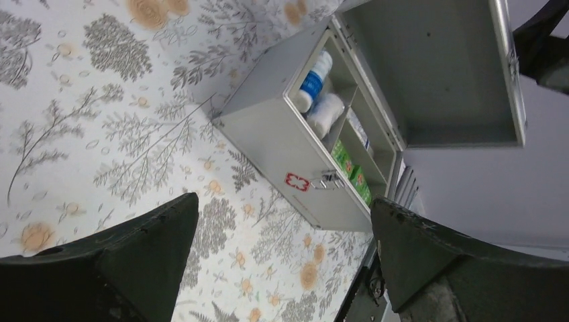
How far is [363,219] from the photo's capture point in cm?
39.1

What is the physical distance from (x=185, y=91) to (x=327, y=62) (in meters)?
0.171

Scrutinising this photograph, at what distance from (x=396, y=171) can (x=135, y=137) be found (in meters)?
0.365

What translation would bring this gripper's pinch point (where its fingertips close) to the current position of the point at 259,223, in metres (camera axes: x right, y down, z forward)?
(-0.034, 0.061, 0.239)

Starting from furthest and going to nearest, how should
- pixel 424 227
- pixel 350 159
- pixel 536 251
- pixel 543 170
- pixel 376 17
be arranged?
pixel 536 251, pixel 543 170, pixel 350 159, pixel 376 17, pixel 424 227

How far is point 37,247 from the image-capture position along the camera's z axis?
219 millimetres

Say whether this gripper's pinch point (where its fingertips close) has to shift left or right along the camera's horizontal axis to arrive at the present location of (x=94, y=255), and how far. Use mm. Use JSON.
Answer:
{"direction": "left", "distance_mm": 45}

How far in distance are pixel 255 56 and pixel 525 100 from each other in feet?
1.970

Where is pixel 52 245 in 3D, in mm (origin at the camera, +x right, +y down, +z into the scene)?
(-185, 64, 226)

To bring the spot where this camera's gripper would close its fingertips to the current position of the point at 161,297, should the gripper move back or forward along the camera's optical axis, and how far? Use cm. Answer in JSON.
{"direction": "back", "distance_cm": 4.2}

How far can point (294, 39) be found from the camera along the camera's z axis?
0.373 meters

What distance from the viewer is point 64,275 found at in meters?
0.060

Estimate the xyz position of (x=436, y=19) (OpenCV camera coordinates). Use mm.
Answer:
(175, -169, 332)

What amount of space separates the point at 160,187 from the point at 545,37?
1.556ft

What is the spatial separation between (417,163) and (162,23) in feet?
2.454

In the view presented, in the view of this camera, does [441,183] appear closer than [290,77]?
No

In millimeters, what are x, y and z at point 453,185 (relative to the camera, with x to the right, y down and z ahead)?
(476, 61, 811)

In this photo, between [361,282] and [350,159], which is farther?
[361,282]

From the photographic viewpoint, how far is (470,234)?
2.847ft

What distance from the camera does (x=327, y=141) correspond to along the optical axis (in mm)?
341

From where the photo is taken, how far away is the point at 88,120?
0.253 meters

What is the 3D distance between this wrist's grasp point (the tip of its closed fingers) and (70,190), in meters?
0.198

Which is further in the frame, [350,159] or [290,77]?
[350,159]

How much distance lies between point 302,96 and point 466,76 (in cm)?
21.1

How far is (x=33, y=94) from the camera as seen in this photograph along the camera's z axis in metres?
0.227

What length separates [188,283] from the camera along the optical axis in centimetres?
30.5

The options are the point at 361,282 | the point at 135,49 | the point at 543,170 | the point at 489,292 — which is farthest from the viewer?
the point at 543,170
